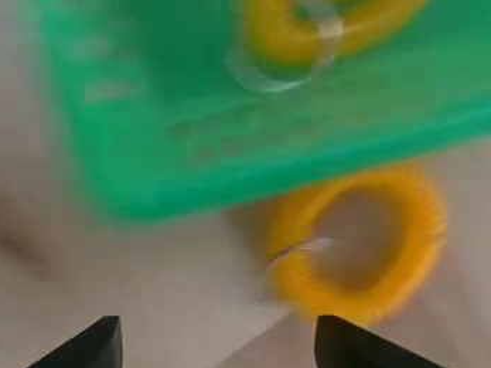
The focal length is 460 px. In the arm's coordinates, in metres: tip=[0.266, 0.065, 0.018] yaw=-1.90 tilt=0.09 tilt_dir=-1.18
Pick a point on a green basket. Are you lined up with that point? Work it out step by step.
Green basket: pixel (193, 145)
Spot straight below the gripper: (212, 284)
Gap right in the image ≈ -0.007 m
Gap up in the image ≈ 0.041 m
Image right, in the arm's axes = (cos(yaw), sin(yaw)) = (cos(-1.90), sin(-1.90)) = (-0.323, -0.946)
Image up, in the arm's axes = (-sin(yaw), cos(yaw)) = (0.946, -0.323)
Move = gap right × image right + gap up × image up = -0.007 × (-0.323, -0.946) + 0.041 × (0.946, -0.323) = (0.041, -0.007) m
Target = tip + move = (0.266, 0.065) + (0.041, -0.007) = (0.307, 0.058) m
Length of the move = √(0.041² + (-0.007)²) = 0.042 m
Lined up (within 0.02 m)? 0.042 ≥ 0.02, so no
